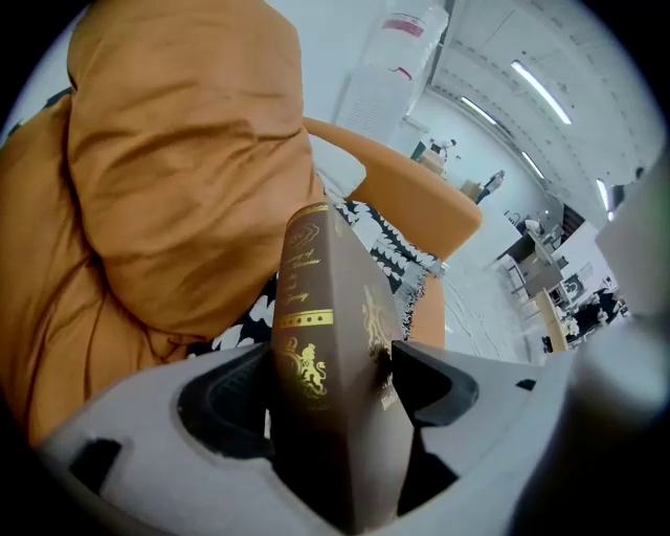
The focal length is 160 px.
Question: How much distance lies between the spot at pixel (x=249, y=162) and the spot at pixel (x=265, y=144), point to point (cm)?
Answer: Close to 3.3 cm.

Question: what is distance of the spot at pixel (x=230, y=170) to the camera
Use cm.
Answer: Maybe 12.1 cm.

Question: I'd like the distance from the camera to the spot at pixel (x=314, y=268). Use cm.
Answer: The depth is 10.0 cm.

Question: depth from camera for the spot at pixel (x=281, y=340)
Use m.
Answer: About 0.090 m.

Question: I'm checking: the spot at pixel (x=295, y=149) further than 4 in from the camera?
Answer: yes

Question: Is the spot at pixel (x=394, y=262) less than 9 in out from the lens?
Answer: no

